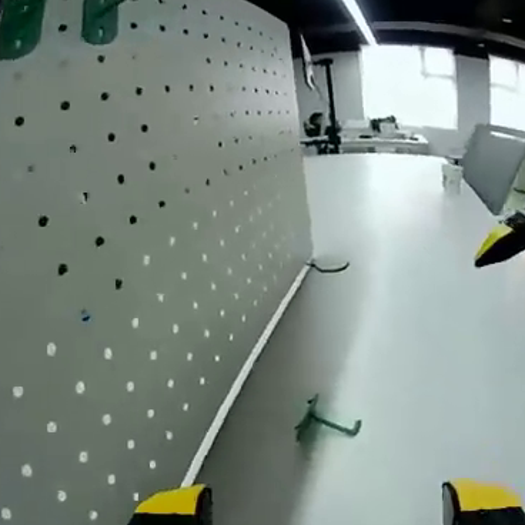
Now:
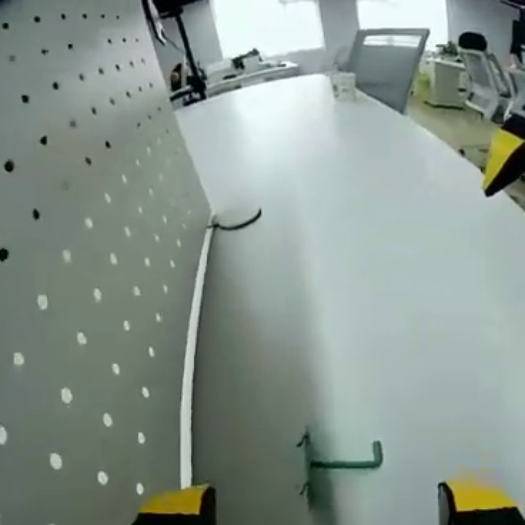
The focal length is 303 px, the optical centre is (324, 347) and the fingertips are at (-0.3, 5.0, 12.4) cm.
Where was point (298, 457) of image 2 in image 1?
[304, 408]
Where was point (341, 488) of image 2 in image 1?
[322, 437]
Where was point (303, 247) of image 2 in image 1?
[368, 297]
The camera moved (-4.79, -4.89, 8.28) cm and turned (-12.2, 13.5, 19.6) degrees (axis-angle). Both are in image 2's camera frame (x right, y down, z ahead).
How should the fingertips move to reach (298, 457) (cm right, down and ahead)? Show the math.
In image 1: (304, 408)
Lens distortion: small
Without the rotation = (304, 408) rotated by (12.2, -13.5, -19.6) degrees = (244, 360)
Disparity in y = 360 - 457 = -97 px
Pixels from centre = 360 - 347 = 13 px
Depth = (focal length × move down - pixels from centre × move ahead) / disparity = (303 × (-4.89) - 13 × 8.28) / (-97) = (-1481.67 - 107.64) / (-97) = -1589.31 / (-97) = 16.4 cm
Right of the camera ≈ -1.5 cm
Down from the camera ≈ 6.3 cm
From the fingertips = (right, down, depth) - fingertips = (-1.5, 6.3, 16.4) - (-0.3, 5.0, 12.4) = (-1.2, 1.3, 4.0) cm
Between the fingers? no
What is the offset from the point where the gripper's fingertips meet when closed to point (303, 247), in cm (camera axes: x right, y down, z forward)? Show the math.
In image 1: (368, 297)
Lens distortion: small
Without the rotation = (368, 297) rotated by (12.2, -13.5, -19.6) degrees = (266, 228)
Disparity in x = 266 - 303 = -37 px
Pixels from centre = 266 - 324 = -58 px
Depth = (focal length × move right - pixels from centre × move ahead) / disparity = (303 × (-4.79) - (-58) × 8.28) / (-37) = (-1451.37 - (-480.24)) / (-37) = -971.13 / (-37) = 26.2 cm
Right of the camera ≈ -1.9 cm
Down from the camera ≈ -9.0 cm
From the fingertips = (right, down, depth) - fingertips = (-1.9, -9.0, 26.2) - (-0.3, 5.0, 12.4) = (-1.6, -14.0, 13.8) cm
Between the fingers? no
